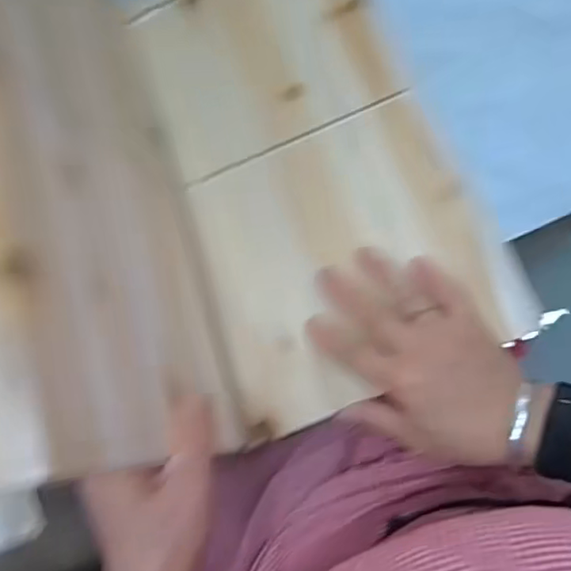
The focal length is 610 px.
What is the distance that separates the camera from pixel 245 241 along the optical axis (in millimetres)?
464

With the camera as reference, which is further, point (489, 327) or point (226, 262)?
point (226, 262)

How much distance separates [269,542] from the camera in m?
0.489

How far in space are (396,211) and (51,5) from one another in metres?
0.247

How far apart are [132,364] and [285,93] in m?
0.245

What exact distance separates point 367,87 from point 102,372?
0.287 m

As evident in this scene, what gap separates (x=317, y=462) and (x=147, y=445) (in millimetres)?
228

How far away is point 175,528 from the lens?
1.066 ft

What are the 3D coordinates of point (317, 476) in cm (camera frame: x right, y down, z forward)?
(3.0, 16.5, 51.3)

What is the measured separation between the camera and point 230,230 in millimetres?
466

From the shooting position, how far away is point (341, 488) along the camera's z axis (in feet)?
1.636

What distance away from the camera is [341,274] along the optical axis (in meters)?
0.435

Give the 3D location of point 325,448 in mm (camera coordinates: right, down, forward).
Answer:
(37, 144, 524)

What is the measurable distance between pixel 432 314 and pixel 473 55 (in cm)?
22.3

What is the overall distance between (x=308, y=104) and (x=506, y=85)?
15.7cm

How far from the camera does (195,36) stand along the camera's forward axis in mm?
497

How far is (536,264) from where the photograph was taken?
75.5cm

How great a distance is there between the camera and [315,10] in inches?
19.04

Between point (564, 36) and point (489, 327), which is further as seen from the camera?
point (564, 36)

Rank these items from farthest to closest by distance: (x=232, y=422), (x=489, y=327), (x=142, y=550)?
(x=232, y=422) > (x=489, y=327) > (x=142, y=550)

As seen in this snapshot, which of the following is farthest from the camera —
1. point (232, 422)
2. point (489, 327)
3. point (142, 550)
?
point (232, 422)

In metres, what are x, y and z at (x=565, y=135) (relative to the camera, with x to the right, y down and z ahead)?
(0.214, -0.115, 0.443)
